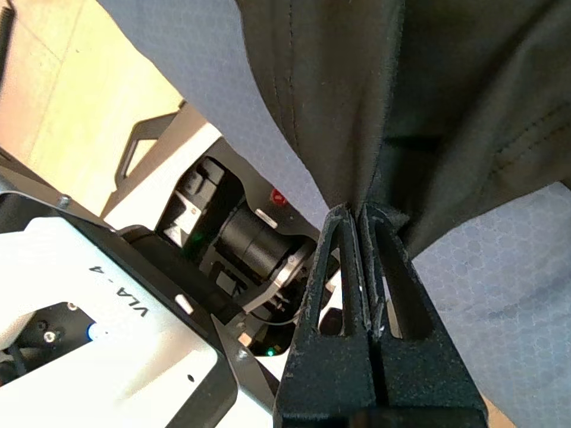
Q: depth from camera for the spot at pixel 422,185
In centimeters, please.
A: 13.8 cm
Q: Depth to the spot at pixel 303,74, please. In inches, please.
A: 5.9 in
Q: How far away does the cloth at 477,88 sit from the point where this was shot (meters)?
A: 0.132 m
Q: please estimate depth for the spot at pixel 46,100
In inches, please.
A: 44.7 in
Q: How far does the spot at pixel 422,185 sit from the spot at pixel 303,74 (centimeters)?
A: 6.3 cm
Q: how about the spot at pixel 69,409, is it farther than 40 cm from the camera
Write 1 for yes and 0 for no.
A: 0
